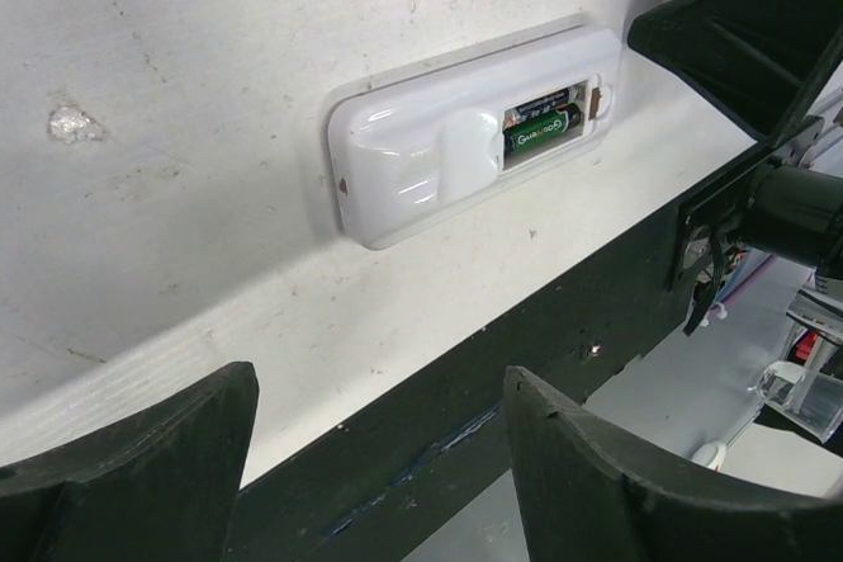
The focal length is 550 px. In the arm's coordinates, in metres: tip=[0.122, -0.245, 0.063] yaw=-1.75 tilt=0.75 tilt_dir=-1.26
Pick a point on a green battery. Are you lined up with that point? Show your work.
Green battery: at (525, 136)
Where the gripper would land, going straight down: (278, 293)
Offset right in the picture ~ 0.095 m
Offset up in the picture ~ 0.042 m
Picture right, in the arm's axes = (cos(yaw), sin(yaw)) = (cos(-1.75), sin(-1.75)) = (-0.178, -0.984)
Picture up, in the arm's axes = (-sin(yaw), cos(yaw)) = (0.984, -0.178)
Move = offset right * picture right + offset up * picture up = 0.095 * (-0.178, -0.984) + 0.042 * (0.984, -0.178) = (0.024, -0.101) m
Goal = tip + move = (0.122, -0.245) + (0.024, -0.101) = (0.146, -0.346) m
Length of the move = sqrt(0.024**2 + (-0.101)**2) = 0.104 m
Lined up (within 0.02 m)? 0.104 >= 0.02, so no
